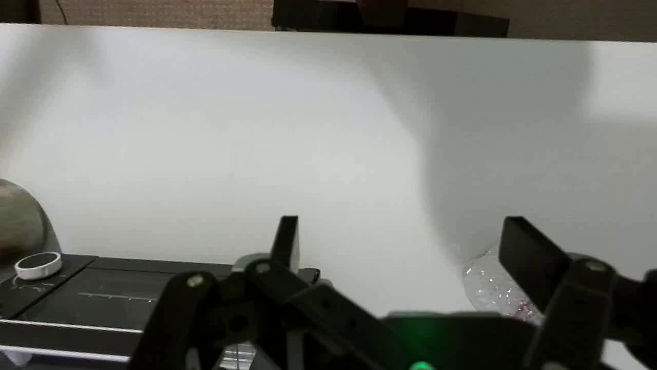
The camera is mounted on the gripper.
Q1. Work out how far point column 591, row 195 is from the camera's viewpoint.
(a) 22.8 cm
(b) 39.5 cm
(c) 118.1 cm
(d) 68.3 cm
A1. b

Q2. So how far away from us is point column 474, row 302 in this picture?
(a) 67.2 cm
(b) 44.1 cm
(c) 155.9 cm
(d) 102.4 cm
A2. b

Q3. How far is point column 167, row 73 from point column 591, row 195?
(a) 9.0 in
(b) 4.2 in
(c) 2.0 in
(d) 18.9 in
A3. d

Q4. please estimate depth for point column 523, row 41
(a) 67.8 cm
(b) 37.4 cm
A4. b

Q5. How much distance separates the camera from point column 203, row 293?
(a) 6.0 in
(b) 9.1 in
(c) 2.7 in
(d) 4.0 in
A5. d

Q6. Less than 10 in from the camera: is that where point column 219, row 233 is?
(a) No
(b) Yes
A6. a

